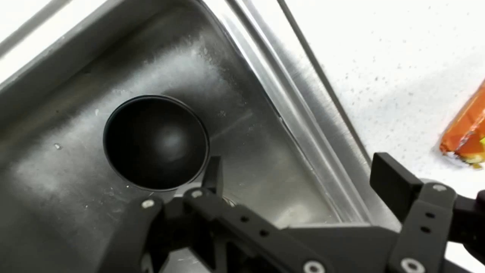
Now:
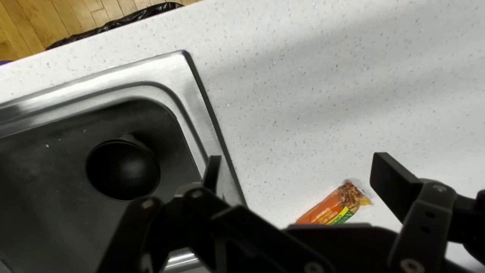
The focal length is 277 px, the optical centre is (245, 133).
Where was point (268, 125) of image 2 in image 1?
out of view
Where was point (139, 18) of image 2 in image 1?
out of view
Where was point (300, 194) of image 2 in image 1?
[437, 87]
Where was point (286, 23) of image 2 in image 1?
out of view
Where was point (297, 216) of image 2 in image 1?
[439, 129]
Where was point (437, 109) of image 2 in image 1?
out of view
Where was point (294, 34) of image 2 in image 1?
out of view
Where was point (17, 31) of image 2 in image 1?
hidden
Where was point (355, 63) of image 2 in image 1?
out of view
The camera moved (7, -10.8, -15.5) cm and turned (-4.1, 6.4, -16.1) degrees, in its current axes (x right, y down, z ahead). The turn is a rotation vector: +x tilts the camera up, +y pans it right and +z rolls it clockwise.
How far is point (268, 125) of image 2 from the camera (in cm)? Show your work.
In image 1: out of view, so can't triangulate
Estimated depth ≈ 37.6 cm
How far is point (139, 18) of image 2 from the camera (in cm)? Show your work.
In image 1: out of view, so can't triangulate
Estimated depth ≈ 62.6 cm
